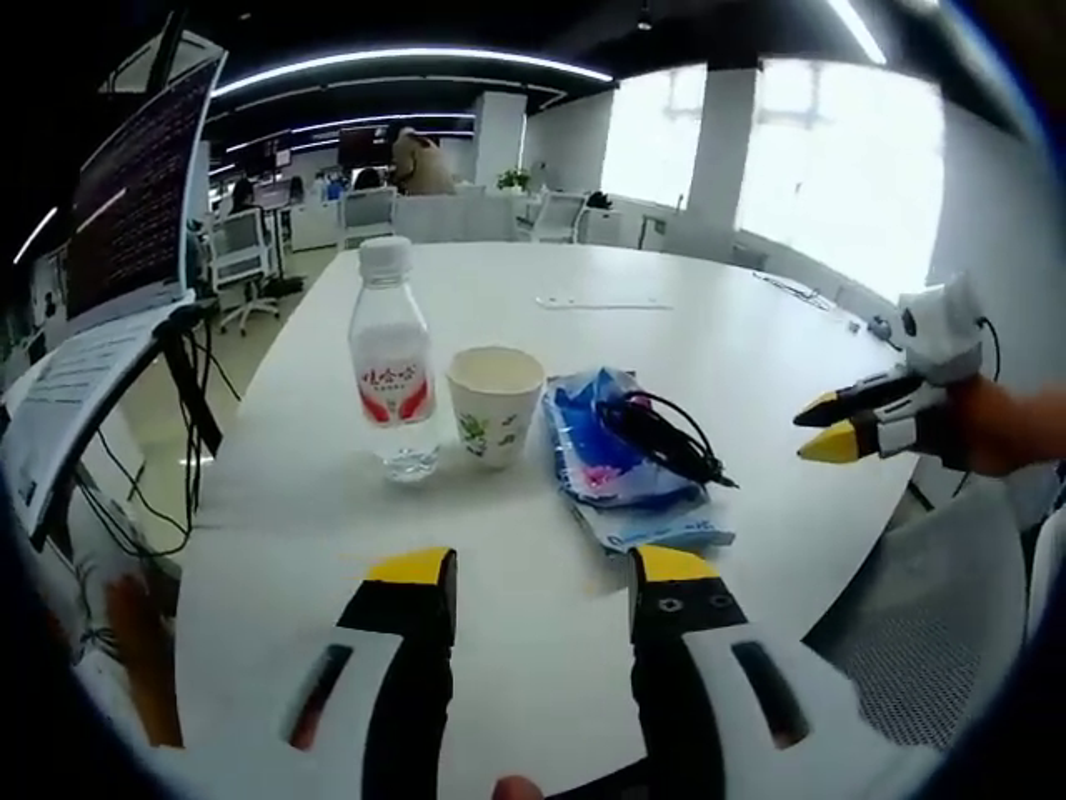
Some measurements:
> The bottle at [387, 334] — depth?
18.8 centimetres
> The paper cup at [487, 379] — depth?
27.2 centimetres
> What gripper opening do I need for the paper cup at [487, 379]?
6.0 centimetres
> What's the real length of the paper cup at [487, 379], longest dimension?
8.8 centimetres
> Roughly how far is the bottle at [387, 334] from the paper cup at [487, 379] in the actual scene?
9.9 centimetres
